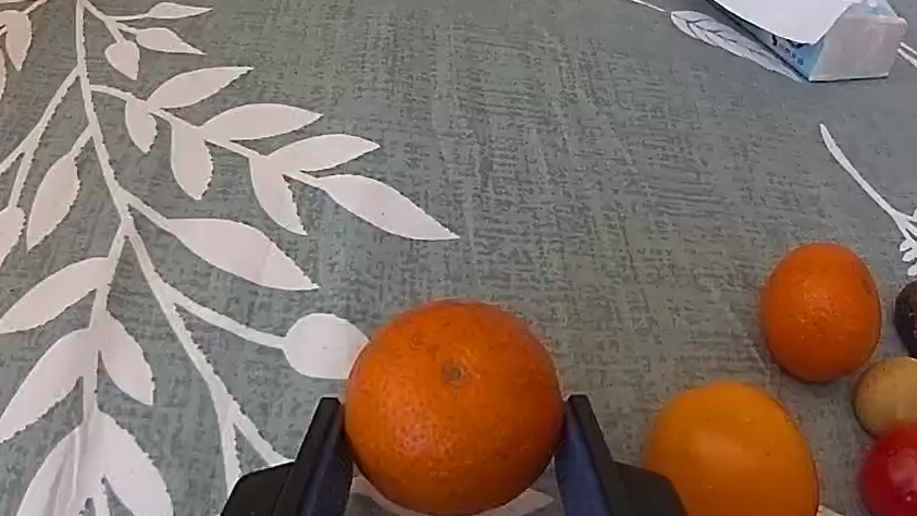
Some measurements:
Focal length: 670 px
If some code reports x(the large orange at (450, 392)) < x(the red tomato at (909, 476)) for this photo, which way across the image, left or right, does its x-axis run?
Answer: right
If the robot pushed the red tomato at (909, 476) sideways toward the large orange at (450, 392), would it push to the left or right, as seen by the camera?
Answer: left
